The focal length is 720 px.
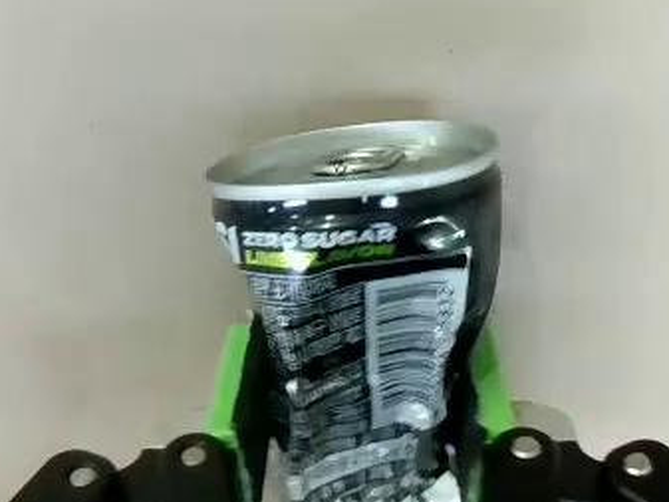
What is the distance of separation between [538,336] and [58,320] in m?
0.110

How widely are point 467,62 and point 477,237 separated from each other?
0.046 m

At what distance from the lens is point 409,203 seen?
0.108 meters

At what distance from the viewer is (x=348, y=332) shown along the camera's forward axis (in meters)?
0.116

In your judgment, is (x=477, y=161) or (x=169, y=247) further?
(x=169, y=247)

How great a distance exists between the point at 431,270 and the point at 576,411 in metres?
0.079

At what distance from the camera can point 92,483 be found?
3.90 inches

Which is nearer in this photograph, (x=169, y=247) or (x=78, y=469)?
(x=78, y=469)

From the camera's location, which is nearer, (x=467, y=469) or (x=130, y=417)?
(x=467, y=469)

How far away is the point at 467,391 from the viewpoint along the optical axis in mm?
123

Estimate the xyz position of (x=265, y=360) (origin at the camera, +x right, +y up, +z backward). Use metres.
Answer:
(-0.013, -0.021, -0.135)

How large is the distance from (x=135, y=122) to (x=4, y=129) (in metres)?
0.030

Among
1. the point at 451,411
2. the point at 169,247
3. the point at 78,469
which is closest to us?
the point at 78,469

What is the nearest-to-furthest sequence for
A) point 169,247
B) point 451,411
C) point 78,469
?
point 78,469 → point 451,411 → point 169,247

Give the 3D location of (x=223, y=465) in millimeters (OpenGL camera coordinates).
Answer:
(-16, -32, -104)

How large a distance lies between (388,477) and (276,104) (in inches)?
2.99

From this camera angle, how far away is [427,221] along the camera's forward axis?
0.110m

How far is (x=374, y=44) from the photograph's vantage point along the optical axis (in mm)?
141

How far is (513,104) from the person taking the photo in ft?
0.475

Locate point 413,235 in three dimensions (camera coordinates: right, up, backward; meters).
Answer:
(0.012, 0.002, -0.110)

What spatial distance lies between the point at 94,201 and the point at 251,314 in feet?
0.138

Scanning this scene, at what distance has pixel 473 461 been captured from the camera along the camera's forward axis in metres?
0.114

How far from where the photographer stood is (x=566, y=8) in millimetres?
139
